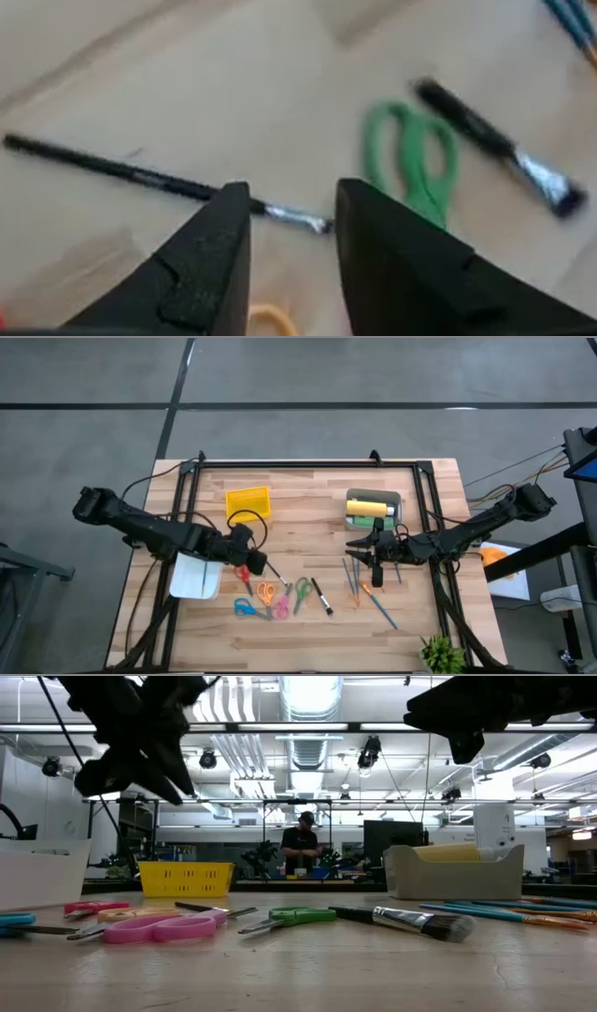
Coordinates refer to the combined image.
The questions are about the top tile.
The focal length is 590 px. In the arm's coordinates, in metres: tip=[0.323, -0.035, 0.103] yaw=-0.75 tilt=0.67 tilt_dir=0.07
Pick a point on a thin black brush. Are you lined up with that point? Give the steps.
Thin black brush: at (166, 182)
Where the gripper would land if lowered straight down: (113, 189)
Offset right in the image ≈ 0.021 m
Offset up in the image ≈ 0.003 m
Image right, in the arm's axes = (cos(yaw), sin(yaw)) = (cos(-0.75), sin(-0.75)) = (0.732, -0.682)
Image up, in the arm's axes = (-sin(yaw), cos(yaw)) = (0.682, 0.732)
Move = offset right · image right + offset up · image up = 0.021 · (0.732, -0.682) + 0.003 · (0.682, 0.732) = (0.017, -0.012) m
Target = tip + move = (0.323, -0.035) + (0.017, -0.012) = (0.340, -0.047) m
Distance to move = √(0.017² + (-0.012)²) = 0.021 m
Lined up (within 0.02 m)? 0.021 ≥ 0.02, so no
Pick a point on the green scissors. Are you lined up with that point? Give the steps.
Green scissors: at (410, 154)
Where the gripper would land if lowered straight down: (113, 189)
Offset right in the image ≈ 0.143 m
Offset up in the image ≈ 0.015 m
Image right, in the arm's axes = (cos(yaw), sin(yaw)) = (cos(-0.75), sin(-0.75)) = (0.732, -0.682)
Image up, in the arm's axes = (-sin(yaw), cos(yaw)) = (0.682, 0.732)
Move = offset right · image right + offset up · image up = 0.143 · (0.732, -0.682) + 0.015 · (0.682, 0.732) = (0.115, -0.087) m
Target = tip + move = (0.323, -0.035) + (0.115, -0.087) = (0.438, -0.122) m
Distance to move = √(0.115² + (-0.087)²) = 0.144 m
Lined up (within 0.02 m)? 0.144 ≥ 0.02, so no
